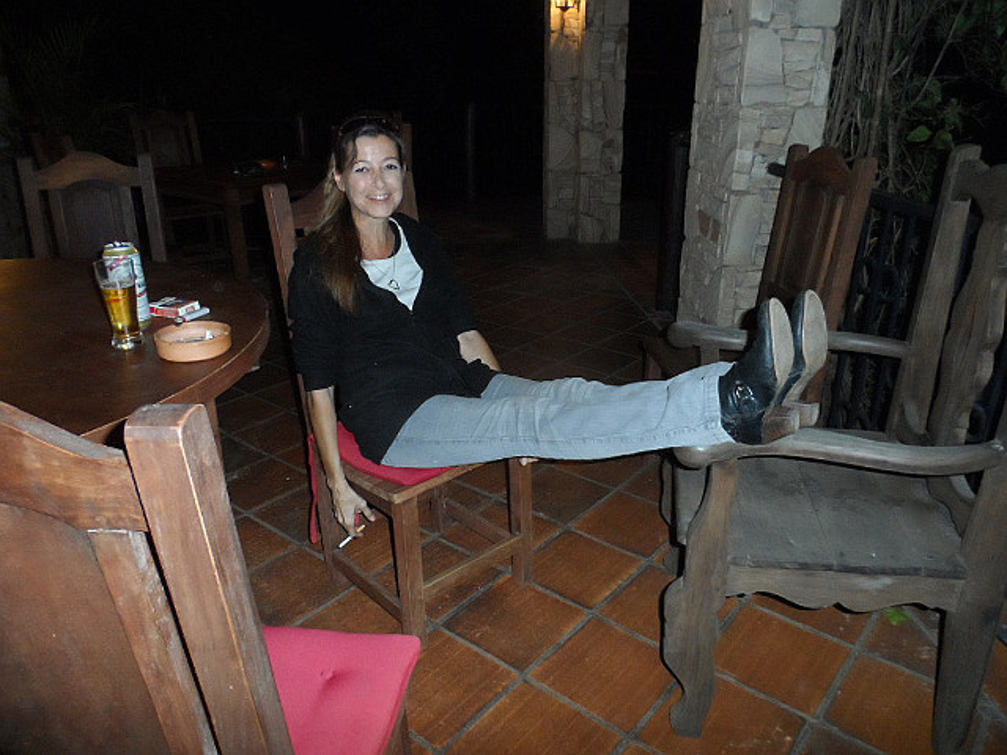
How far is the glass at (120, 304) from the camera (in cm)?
131.5
